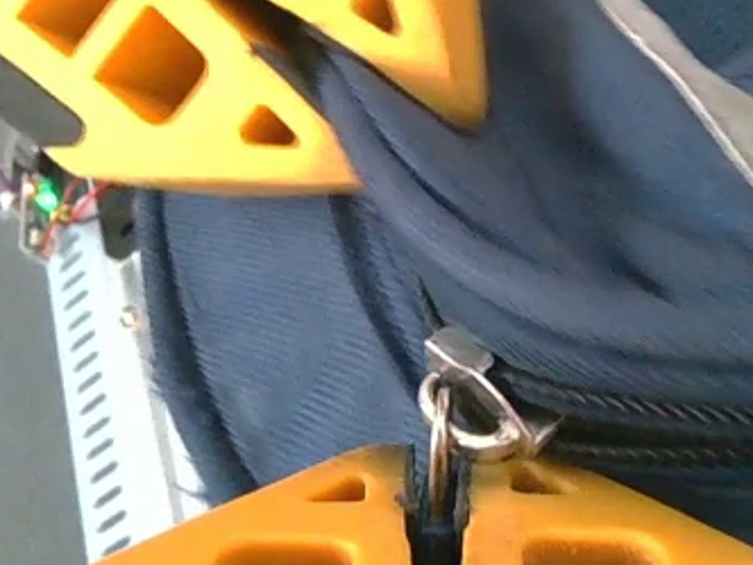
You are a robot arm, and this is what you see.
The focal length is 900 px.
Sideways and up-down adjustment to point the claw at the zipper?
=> 0.9 centimetres right, then 1.2 centimetres up.
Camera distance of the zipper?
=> Around 8.7 centimetres.
